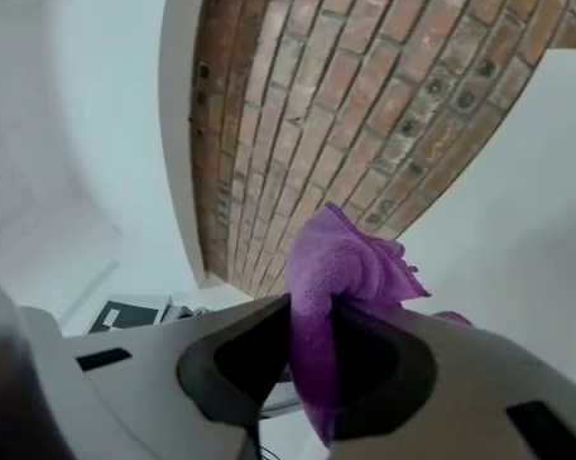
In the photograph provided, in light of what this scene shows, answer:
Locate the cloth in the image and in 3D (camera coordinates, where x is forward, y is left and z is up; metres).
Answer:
(342, 262), at (0.098, -0.029, -0.017)

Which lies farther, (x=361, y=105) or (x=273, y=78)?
(x=273, y=78)

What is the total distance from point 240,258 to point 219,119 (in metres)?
0.668

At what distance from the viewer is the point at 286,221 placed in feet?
2.079

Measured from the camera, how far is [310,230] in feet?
0.398

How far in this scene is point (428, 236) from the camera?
13.89 inches

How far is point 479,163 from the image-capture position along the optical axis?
9.81 inches

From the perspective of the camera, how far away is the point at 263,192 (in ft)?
1.936

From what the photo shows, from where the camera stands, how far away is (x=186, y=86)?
1.233 ft

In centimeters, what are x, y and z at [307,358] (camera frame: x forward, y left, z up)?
(10.2, -1.0, -7.5)

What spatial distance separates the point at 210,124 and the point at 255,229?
403 mm

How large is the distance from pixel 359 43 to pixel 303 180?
1.118ft

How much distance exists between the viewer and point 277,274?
0.916 m

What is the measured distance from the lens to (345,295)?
0.099 meters

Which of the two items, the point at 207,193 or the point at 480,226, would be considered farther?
the point at 207,193

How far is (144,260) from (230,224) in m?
1.034

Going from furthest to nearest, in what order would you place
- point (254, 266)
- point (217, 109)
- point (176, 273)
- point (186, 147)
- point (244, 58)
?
point (176, 273), point (254, 266), point (186, 147), point (217, 109), point (244, 58)

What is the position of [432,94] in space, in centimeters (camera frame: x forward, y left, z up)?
(23.4, -26.2, 24.2)
